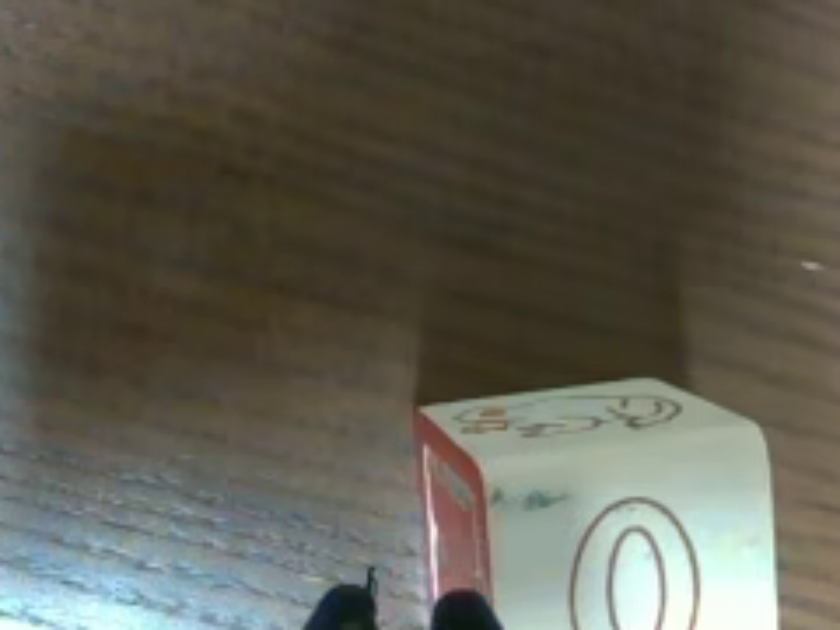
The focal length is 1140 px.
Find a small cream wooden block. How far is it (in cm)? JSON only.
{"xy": [593, 484], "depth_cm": 10.9}
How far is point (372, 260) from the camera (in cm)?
13.4
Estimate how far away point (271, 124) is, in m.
0.13
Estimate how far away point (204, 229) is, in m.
0.13
